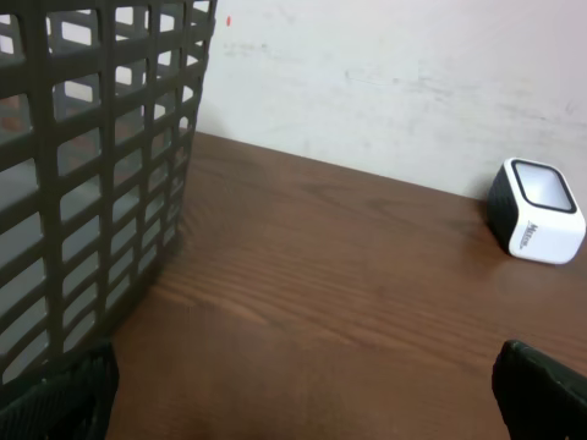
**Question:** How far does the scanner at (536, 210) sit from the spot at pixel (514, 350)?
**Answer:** Just about 434 mm.

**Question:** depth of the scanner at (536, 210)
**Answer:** Roughly 450 mm from the viewpoint.

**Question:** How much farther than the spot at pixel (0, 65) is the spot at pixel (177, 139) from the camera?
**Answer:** The spot at pixel (177, 139) is farther by 143 mm.

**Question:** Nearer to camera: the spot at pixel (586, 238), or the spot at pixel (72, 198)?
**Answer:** Pretty sure it's the spot at pixel (72, 198).

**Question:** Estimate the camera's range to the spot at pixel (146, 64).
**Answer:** That's 188 mm.

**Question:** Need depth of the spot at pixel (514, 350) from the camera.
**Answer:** Depth: 86 mm.

